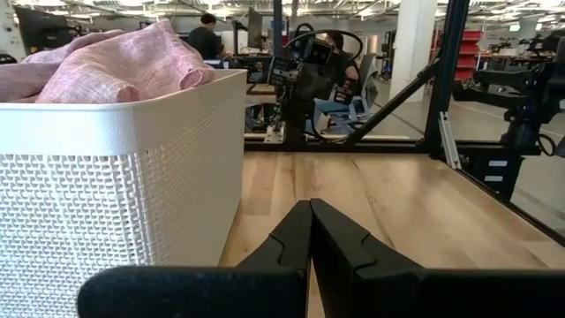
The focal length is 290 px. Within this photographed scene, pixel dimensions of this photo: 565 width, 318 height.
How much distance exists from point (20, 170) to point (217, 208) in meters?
0.204

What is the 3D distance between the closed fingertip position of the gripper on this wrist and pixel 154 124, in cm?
10.2

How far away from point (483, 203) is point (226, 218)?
45.4cm

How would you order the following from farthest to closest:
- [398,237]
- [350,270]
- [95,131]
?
1. [398,237]
2. [95,131]
3. [350,270]

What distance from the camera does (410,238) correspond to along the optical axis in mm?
411

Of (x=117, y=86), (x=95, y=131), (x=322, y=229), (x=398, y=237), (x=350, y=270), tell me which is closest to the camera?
(x=350, y=270)

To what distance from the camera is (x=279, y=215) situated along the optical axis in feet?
1.535

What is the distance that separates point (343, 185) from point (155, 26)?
427 millimetres

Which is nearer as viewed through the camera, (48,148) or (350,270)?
(350,270)

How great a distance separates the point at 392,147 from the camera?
0.781 metres

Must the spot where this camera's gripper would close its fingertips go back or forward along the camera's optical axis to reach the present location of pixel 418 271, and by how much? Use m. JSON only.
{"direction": "back", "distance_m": 0.072}

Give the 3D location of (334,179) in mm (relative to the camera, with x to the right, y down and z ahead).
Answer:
(106, 39, 608)

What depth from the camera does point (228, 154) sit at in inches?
14.26

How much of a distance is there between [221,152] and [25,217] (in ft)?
0.606

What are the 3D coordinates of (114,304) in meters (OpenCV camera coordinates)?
(-0.021, 0.017, 0.034)

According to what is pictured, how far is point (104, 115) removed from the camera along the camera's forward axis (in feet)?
0.448

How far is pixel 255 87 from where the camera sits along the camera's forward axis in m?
2.555

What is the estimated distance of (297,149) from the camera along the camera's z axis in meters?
0.774

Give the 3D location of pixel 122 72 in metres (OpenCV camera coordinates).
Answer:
(-0.141, -0.077, 0.248)

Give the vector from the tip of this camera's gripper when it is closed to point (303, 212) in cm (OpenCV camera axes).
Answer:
(-0.4, -0.3, -2.1)

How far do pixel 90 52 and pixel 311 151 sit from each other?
0.591 metres

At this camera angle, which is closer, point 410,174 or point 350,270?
point 350,270

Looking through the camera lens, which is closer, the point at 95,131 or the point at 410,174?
the point at 95,131

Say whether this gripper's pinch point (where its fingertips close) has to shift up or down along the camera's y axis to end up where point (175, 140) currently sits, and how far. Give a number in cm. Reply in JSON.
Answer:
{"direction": "up", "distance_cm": 3.3}

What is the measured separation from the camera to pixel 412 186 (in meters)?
0.577

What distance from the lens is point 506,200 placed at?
521mm
